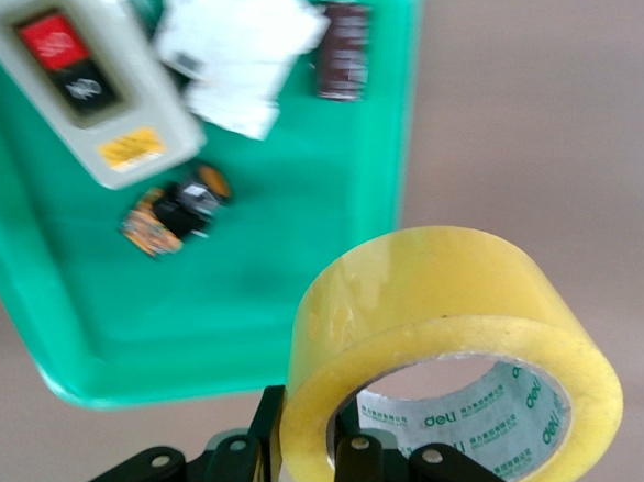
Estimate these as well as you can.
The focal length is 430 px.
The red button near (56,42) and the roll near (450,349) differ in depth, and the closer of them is the roll.
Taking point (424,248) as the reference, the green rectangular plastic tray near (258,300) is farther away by 21.8 cm.
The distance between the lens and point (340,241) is 32.7 cm.
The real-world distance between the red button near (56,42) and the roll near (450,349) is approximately 20.8 cm.
